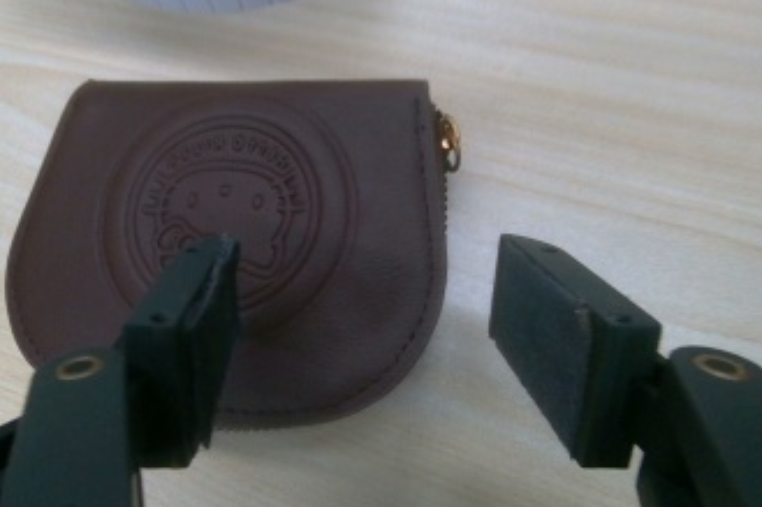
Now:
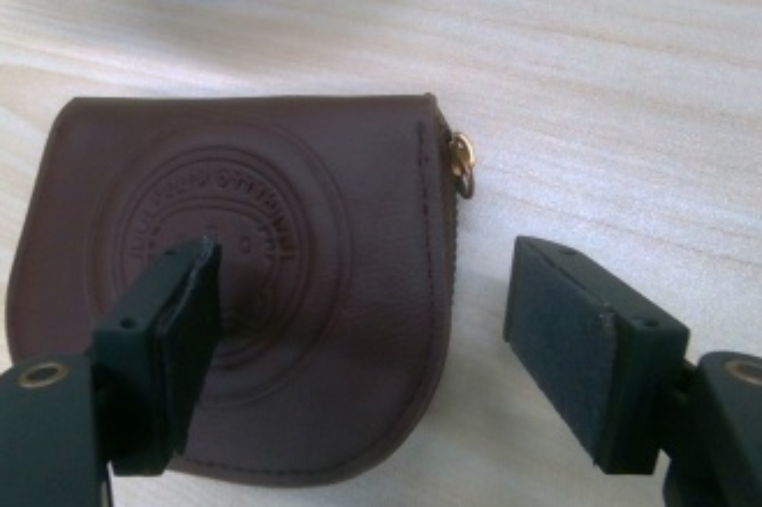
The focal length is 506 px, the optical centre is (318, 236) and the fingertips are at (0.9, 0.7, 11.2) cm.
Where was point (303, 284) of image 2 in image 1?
[312, 238]
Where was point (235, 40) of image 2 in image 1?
[232, 46]
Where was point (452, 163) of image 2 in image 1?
[441, 137]
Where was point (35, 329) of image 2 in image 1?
[39, 300]
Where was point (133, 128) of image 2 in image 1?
[143, 100]
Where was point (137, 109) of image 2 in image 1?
[151, 89]
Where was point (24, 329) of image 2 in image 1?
[26, 300]
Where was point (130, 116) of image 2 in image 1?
[141, 91]
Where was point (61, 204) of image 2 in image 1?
[68, 168]
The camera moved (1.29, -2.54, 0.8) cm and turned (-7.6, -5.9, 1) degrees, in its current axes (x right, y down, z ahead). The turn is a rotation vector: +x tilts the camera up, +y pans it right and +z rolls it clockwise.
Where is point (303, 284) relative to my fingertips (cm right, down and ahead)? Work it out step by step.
Same point in image 1: (312, 238)
Lens distortion: small
Corrected for the turn = (312, 238) rotated by (7.6, 5.9, -1) degrees = (364, 170)
Parallax in y = 170 - 284 = -114 px
Pixels from centre = 170 - 236 = -66 px
Depth = (focal length × move down - pixels from centre × move ahead) / parallax = (506 × (-2.54) - (-66) × 0.8) / (-114) = (-1285.24 - (-52.8)) / (-114) = -1232.44 / (-114) = 10.8 cm
Right of the camera = (x - centre x) × depth / focal length = (303 - 318) × 10.8 / 506 = -0.3 cm
Down from the camera = (y - centre y) × depth / focal length = (284 - 236) × 10.8 / 506 = 1.0 cm
Offset = (right, down, depth) - fingertips = (-0.3, 1.0, 10.8) - (0.9, 0.7, 11.2) = (-1.2, 0.3, -0.4) cm
Between the fingers? yes
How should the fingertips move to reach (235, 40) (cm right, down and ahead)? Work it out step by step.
Same point in image 1: (232, 46)
Lens distortion: small
Corrected for the turn = (232, 46) rotated by (7.6, 5.9, -1) degrees = (277, -31)
Parallax in y = -31 - 40 = -71 px
Pixels from centre = -31 - 236 = -267 px
Depth = (focal length × move down - pixels from centre × move ahead) / parallax = (506 × (-2.54) - (-267) × 0.8) / (-71) = (-1285.24 - (-213.6)) / (-71) = -1071.64 / (-71) = 15.1 cm
Right of the camera = (x - centre x) × depth / focal length = (235 - 318) × 15.1 / 506 = -2.5 cm
Down from the camera = (y - centre y) × depth / focal length = (40 - 236) × 15.1 / 506 = -5.8 cm
Offset = (right, down, depth) - fingertips = (-2.5, -5.8, 15.1) - (0.9, 0.7, 11.2) = (-3.4, -6.5, 3.9) cm
Between the fingers? no
